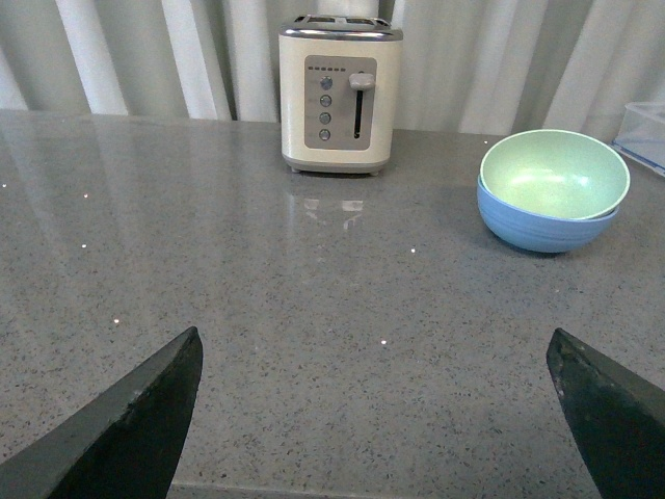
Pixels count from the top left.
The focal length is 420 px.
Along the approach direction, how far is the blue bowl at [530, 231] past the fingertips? 26.7 cm
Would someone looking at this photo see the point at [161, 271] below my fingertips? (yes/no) No
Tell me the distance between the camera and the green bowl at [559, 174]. 46.0 cm
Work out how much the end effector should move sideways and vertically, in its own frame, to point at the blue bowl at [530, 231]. Right 17.6 cm, then down 10.3 cm
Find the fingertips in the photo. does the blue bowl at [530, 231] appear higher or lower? Higher
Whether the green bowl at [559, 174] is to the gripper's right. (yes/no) Yes
